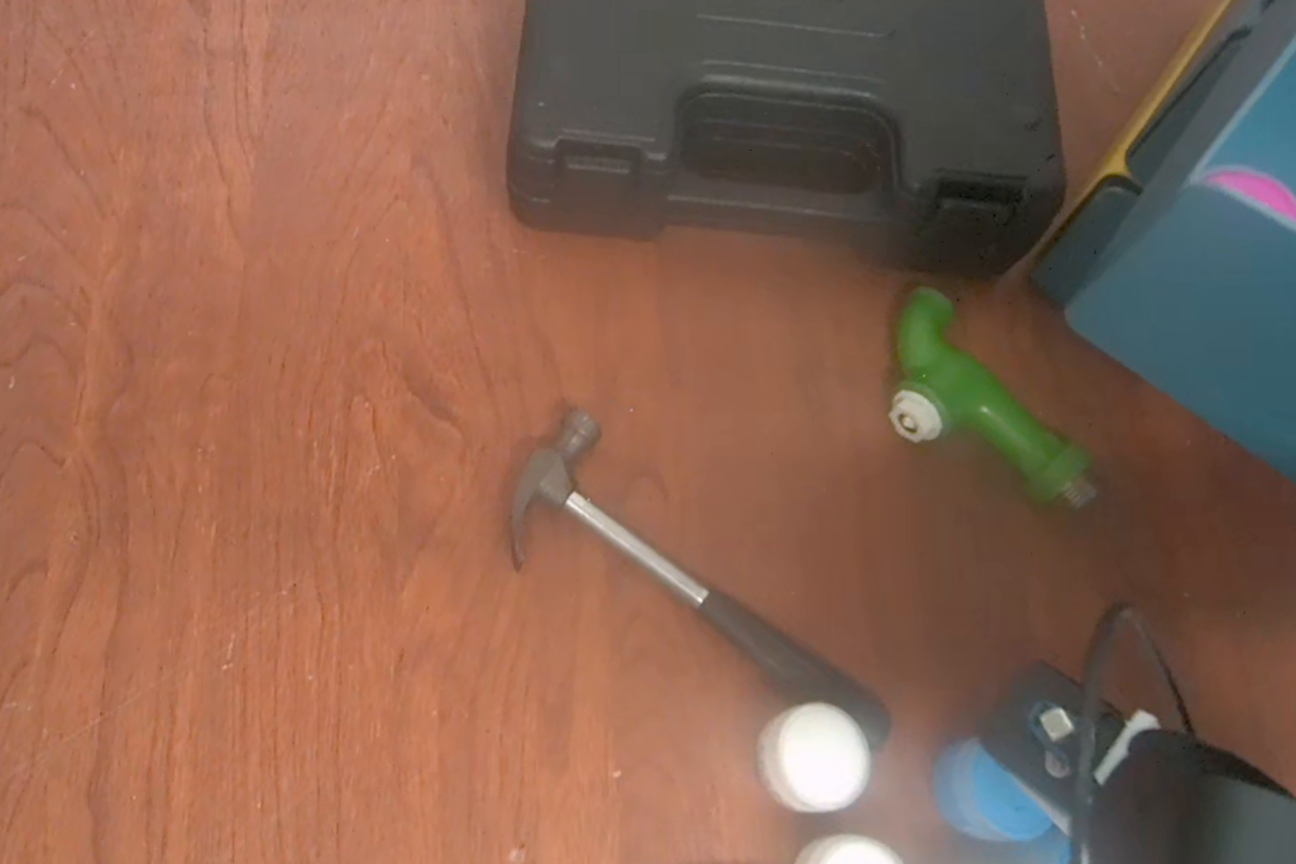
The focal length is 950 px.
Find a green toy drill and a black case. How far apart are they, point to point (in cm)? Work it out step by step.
Green toy drill: pixel (946, 393), depth ≈ 40.0 cm
Black case: pixel (787, 64), depth ≈ 40.9 cm
Difference across the image ≈ 14.8 cm
Depth difference = 40.9 − 40.0 = 0.9 cm
Distance = √(difference across the image² + depth difference²) = √(14.8² + 0.9²) = 14.8 cm
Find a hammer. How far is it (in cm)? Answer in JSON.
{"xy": [796, 668], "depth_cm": 36.8}
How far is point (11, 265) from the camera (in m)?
0.444
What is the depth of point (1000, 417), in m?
0.396
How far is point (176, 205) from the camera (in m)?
0.456
